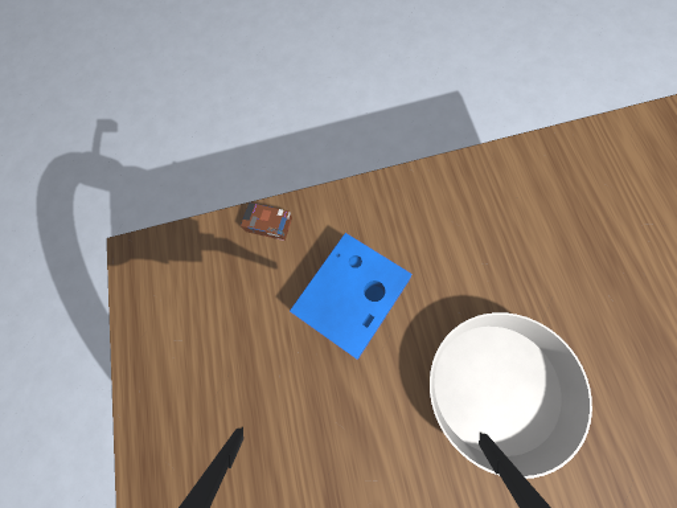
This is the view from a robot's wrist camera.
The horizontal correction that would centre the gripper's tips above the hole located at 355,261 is 13.6cm.
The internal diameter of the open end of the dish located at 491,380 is 13.9cm.
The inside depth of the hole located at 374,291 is 2.8cm.
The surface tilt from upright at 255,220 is 89°.
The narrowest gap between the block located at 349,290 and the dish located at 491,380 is 6.0cm.
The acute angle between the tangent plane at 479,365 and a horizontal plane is 0°.
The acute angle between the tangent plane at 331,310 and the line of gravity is 90°.
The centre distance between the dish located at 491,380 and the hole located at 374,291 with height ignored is 15.4cm.
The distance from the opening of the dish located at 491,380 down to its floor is 3.4cm.
